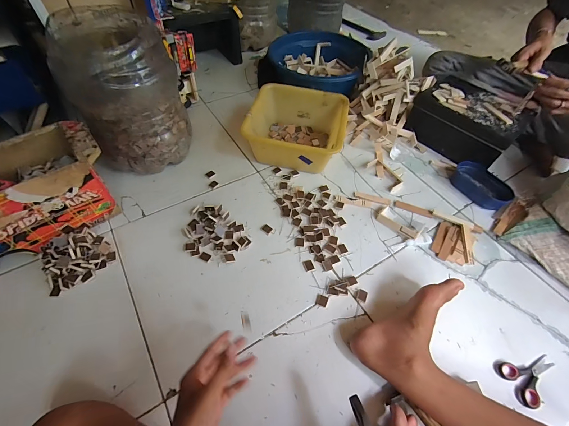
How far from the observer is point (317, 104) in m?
0.845

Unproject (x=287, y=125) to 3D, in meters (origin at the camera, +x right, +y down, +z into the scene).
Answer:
(0.011, -0.286, 0.892)

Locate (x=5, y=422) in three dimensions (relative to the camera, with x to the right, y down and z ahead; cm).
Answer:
(-45.3, 34.1, 44.3)

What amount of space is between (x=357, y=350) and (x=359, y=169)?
0.498m

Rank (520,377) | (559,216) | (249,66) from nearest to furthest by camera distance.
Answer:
1. (520,377)
2. (559,216)
3. (249,66)

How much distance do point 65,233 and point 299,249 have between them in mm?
516

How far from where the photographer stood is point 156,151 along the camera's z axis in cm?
67.3

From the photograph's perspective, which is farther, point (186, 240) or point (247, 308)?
point (186, 240)

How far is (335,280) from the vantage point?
1.962ft

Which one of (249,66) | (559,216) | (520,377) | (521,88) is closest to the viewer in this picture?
(520,377)

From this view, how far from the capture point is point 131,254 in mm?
609

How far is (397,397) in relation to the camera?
475 mm

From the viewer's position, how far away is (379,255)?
648mm

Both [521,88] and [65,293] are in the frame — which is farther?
[521,88]

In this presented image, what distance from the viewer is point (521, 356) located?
1.742ft

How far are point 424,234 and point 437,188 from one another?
0.184 m

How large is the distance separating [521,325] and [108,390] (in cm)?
80.1

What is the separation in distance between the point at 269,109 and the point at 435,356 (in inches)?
29.95

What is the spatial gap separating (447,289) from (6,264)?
2.911 ft

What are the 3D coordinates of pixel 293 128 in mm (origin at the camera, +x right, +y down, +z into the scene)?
(30, -275, 883)

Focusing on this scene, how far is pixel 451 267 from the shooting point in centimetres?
63.6

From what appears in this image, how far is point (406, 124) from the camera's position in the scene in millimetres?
883
